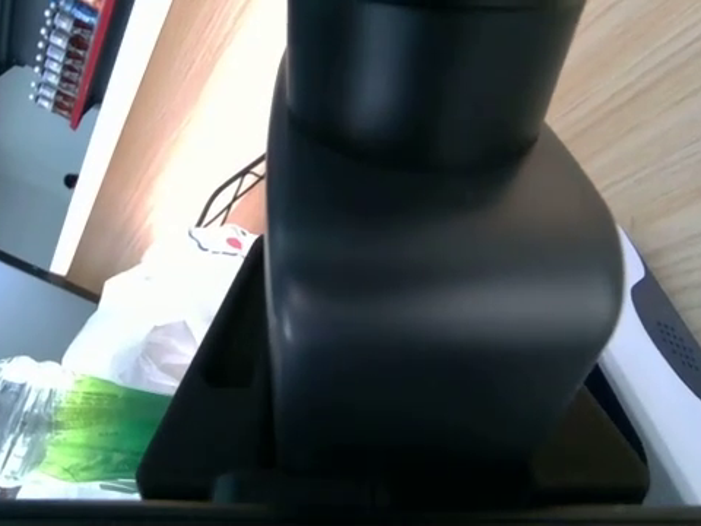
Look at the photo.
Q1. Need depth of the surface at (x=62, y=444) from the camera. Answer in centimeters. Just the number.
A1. 25.6

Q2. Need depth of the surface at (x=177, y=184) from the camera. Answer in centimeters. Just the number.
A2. 59.9

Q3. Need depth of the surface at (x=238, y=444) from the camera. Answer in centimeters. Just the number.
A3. 6.9

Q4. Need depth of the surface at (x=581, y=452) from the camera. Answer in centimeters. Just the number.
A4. 7.2

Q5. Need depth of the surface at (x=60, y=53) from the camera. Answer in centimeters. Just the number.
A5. 178.3

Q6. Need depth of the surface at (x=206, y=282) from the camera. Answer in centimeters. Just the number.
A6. 35.0

